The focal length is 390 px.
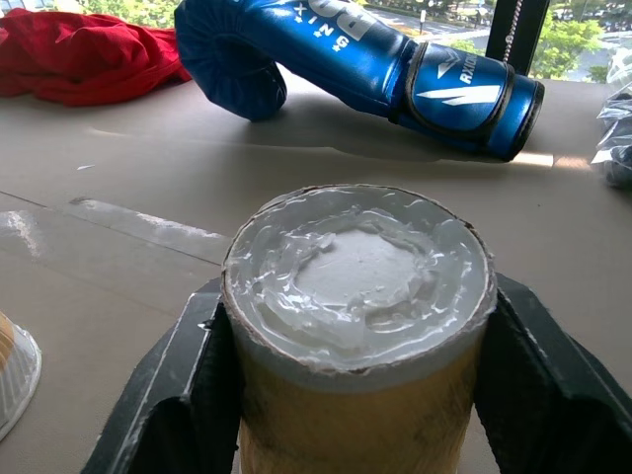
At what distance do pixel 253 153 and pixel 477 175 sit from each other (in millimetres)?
151

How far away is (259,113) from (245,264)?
28.1 centimetres

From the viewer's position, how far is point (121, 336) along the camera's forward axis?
156 millimetres

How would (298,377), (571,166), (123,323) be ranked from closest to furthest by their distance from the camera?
(298,377), (123,323), (571,166)

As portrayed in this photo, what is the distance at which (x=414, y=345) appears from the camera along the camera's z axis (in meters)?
0.062

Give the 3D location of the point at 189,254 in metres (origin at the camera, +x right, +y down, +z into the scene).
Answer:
(-0.061, 0.007, 0.195)

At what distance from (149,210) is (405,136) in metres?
0.185

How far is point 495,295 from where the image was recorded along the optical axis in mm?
71

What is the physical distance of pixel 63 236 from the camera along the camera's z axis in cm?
21.4

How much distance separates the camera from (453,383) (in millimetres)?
68

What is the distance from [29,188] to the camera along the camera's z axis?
26.2cm

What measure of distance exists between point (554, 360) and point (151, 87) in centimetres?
45.1

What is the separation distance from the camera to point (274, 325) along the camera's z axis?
0.066m

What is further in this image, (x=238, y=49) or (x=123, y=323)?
(x=238, y=49)

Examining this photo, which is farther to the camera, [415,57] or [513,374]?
[415,57]

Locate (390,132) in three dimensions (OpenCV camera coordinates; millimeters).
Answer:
(61, -81, 296)

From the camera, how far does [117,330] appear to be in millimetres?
159

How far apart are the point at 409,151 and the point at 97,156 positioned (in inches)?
9.23

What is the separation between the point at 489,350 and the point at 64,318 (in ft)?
0.548

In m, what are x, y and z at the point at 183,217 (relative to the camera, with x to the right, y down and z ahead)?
(-0.072, -0.012, 0.221)

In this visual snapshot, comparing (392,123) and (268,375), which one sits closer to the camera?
(268,375)

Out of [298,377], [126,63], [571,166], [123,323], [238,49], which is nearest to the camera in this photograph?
[298,377]

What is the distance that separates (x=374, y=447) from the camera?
66mm
